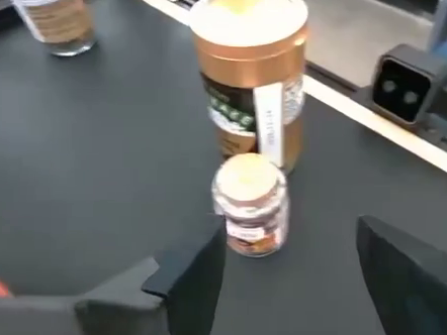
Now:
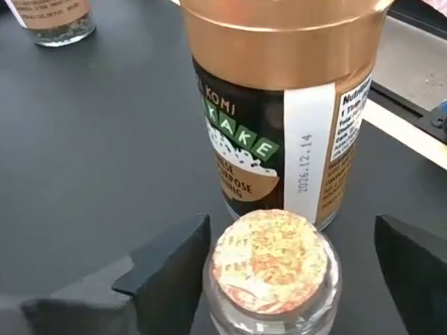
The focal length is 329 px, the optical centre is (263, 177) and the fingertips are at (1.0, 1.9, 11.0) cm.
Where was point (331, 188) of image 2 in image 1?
[289, 141]
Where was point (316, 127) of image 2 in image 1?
[273, 106]
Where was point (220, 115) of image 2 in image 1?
[220, 103]
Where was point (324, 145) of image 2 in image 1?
[279, 115]
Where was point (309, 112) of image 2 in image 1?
[268, 98]
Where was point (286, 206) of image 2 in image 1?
[261, 153]
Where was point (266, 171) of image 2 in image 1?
[248, 133]
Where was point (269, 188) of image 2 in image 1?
[250, 143]
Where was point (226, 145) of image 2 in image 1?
[223, 120]
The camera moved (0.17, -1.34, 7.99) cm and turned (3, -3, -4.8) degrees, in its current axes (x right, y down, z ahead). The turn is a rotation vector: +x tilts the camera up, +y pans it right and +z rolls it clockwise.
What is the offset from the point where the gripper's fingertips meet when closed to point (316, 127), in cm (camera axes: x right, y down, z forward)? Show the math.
Match in image 1: (273, 106)
Lens distortion: small
Corrected for the turn = (273, 106) rotated by (-3, 3, 4.8) degrees = (295, 125)
Disparity in x = 295 − 316 = -21 px
Pixels from centre = 295 − 263 = 32 px
Depth = (focal length × move right − pixels from centre × move ahead) ÷ disparity = (329 × 0.17 − 32 × 7.99) ÷ (-21) = (55.93 − 255.68) ÷ (-21) = -199.75 ÷ (-21) = 9.5 cm
Right of the camera = (x − centre x) × depth ÷ focal length = (316 − 263) × 9.5 ÷ 329 = 1.5 cm
Down from the camera = (y − centre y) × depth ÷ focal length = (127 − 177) × 9.5 ÷ 329 = -1.4 cm
From the fingertips = (right, down, depth) − fingertips = (1.5, -1.4, 9.5) − (1.0, 1.9, 11.0) = (0.5, -3.3, -1.5) cm
Between the fingers? no
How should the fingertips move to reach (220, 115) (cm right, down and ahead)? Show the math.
Match in image 1: (220, 103)
Lens distortion: small
Corrected for the turn = (220, 103) rotated by (-3, 3, 4.8) degrees = (243, 119)
Disparity in x = 243 − 220 = 23 px
Pixels from centre = 243 − 263 = -20 px
Depth = (focal length × move right − pixels from centre × move ahead) ÷ disparity = (329 × 0.17 − (-20) × 7.99) ÷ 23 = (55.93 − (-159.8)) ÷ 23 = 215.73 ÷ 23 = 9.4 cm
Right of the camera = (x − centre x) × depth ÷ focal length = (220 − 263) × 9.4 ÷ 329 = -1.2 cm
Down from the camera = (y − centre y) × depth ÷ focal length = (115 − 177) × 9.4 ÷ 329 = -1.8 cm
From the fingertips = (right, down, depth) − fingertips = (-1.2, -1.8, 9.4) − (1.0, 1.9, 11.0) = (-2.2, -3.7, -1.6) cm
Between the fingers? no
